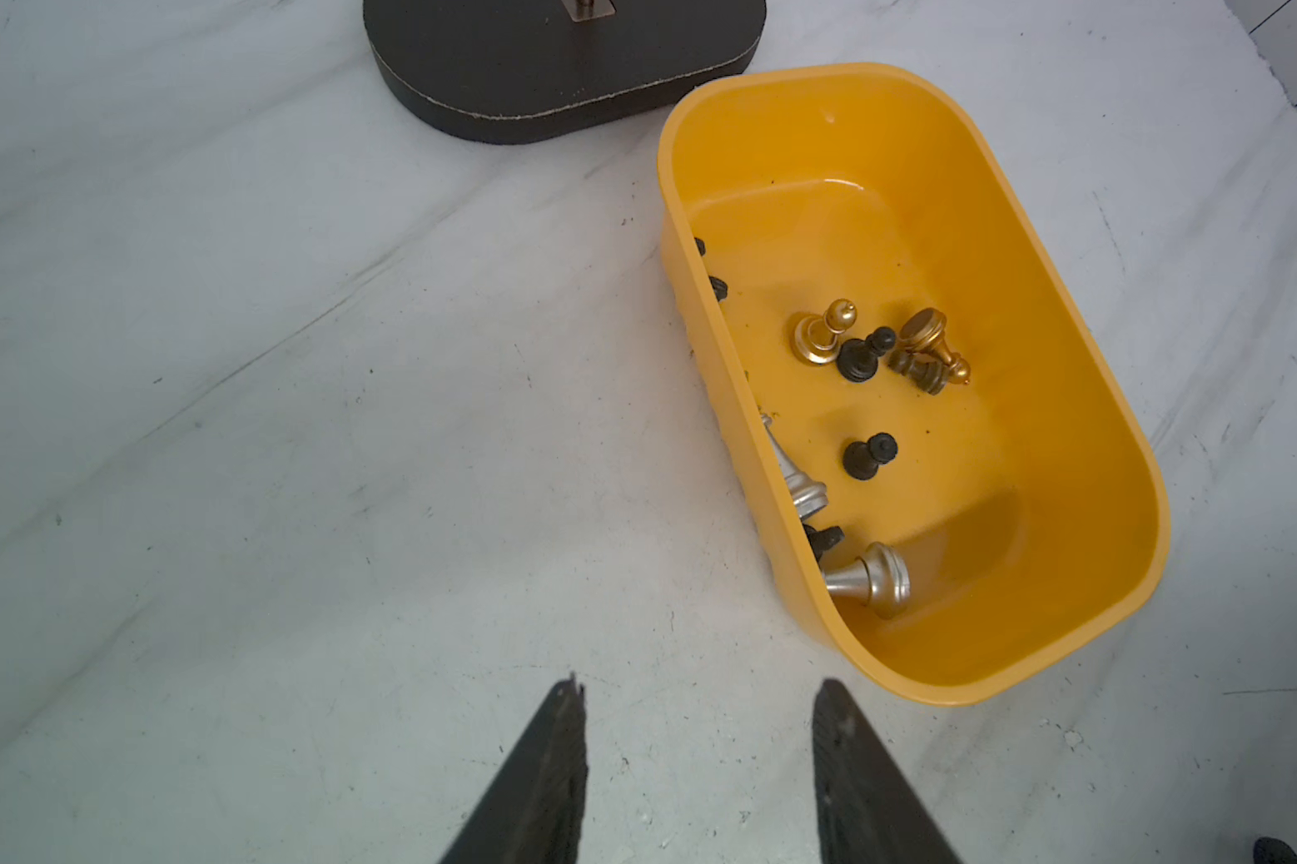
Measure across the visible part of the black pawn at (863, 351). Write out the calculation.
Physical span: about 2.7 cm
Edges: (846, 378), (879, 328)
Span in pixels = sqrt((879 - 846)^2 + (378 - 328)^2) = 60 px
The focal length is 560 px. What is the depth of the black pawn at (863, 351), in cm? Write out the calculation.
Depth = focal length * physical span / span in pixels = 560 * 2.7 / 60 = 25.2 cm
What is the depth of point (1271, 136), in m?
0.43
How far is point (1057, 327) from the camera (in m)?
0.25
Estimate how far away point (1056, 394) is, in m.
0.25
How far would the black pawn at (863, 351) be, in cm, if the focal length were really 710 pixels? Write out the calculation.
Depth = focal length * physical span / span in pixels = 710 * 2.7 / 60 = 32.0 cm
